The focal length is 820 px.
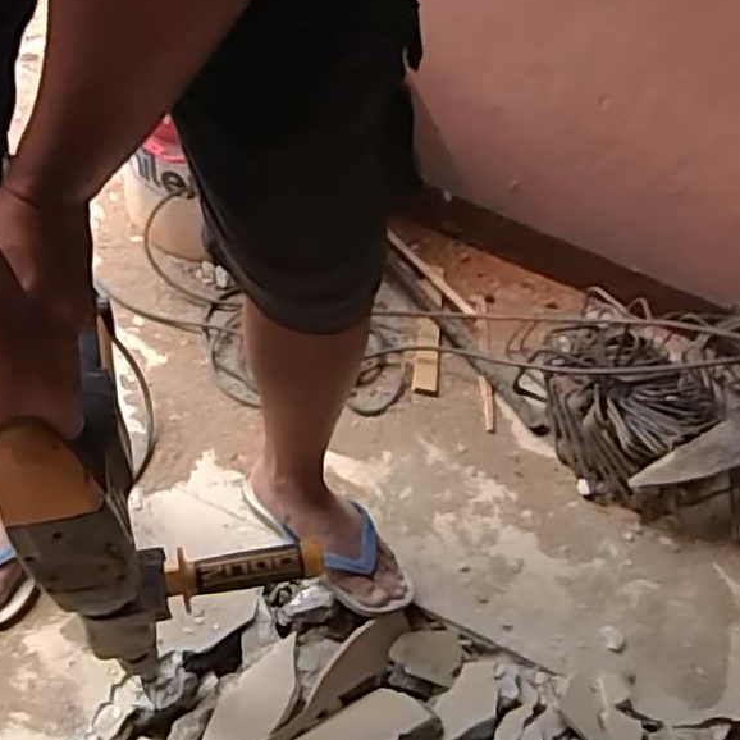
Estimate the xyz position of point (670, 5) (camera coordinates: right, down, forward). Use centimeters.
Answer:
(34.2, -41.2, 106.6)

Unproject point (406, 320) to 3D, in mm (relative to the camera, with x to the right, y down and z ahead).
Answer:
(49, -65, 1252)

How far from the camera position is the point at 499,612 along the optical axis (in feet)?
3.246

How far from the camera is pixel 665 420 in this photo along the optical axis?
3.664ft

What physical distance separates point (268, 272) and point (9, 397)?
259 mm

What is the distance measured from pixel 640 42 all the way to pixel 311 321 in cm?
66.4

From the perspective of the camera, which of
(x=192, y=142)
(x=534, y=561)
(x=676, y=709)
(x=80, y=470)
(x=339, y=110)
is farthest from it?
(x=534, y=561)

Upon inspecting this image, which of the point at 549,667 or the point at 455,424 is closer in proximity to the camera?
the point at 549,667

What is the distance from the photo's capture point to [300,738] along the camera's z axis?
2.632ft

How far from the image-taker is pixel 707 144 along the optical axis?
1.151 meters

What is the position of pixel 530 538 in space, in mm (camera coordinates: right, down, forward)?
(204, 223, 1062)

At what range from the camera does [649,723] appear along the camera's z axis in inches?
36.41

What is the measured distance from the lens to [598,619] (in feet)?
3.299

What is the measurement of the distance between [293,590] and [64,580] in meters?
0.424

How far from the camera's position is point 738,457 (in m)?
1.049

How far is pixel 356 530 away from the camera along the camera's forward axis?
3.125 ft

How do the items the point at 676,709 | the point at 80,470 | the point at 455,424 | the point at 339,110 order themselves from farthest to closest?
1. the point at 455,424
2. the point at 676,709
3. the point at 339,110
4. the point at 80,470

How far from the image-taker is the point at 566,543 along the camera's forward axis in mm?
1069

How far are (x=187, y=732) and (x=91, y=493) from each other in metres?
0.457

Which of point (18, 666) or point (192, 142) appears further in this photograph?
point (18, 666)

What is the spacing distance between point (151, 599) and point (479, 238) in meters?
0.936

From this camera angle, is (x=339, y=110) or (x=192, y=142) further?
(x=192, y=142)

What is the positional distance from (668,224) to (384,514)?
58.8cm
